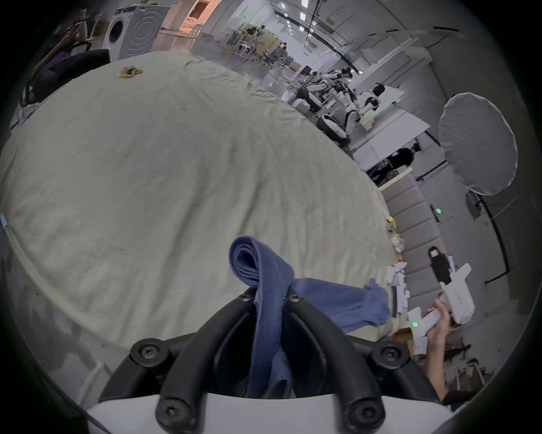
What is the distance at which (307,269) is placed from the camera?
1.055 feet

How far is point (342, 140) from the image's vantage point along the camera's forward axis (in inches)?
96.56

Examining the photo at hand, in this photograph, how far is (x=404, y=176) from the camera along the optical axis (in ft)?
3.42

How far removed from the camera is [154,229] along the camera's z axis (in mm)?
180

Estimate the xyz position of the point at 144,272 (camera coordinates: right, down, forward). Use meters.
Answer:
(-0.157, 0.067, 0.150)

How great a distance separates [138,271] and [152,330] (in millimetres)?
74

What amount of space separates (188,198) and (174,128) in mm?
178

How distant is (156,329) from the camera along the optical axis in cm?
12.7

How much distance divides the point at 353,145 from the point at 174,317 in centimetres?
418.3

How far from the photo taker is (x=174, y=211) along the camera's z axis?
0.684ft

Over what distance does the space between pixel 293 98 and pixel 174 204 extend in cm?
374.0

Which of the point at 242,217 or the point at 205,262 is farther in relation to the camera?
the point at 242,217

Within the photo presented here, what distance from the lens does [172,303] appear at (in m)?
0.16

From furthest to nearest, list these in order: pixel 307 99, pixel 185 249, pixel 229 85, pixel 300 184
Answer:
1. pixel 307 99
2. pixel 229 85
3. pixel 300 184
4. pixel 185 249

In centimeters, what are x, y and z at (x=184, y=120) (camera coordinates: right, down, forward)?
(-20.1, -22.6, 29.2)

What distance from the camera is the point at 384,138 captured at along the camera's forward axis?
2430 millimetres

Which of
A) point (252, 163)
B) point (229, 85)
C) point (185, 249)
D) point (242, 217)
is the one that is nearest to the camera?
point (185, 249)

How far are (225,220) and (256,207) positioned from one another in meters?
0.07

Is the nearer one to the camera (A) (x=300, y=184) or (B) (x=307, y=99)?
(A) (x=300, y=184)

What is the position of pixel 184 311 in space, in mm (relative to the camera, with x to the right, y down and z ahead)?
(-110, 117, 160)

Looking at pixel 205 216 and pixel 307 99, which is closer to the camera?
pixel 205 216

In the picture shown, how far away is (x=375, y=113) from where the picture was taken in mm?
2594

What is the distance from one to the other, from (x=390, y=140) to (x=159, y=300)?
354.1 centimetres
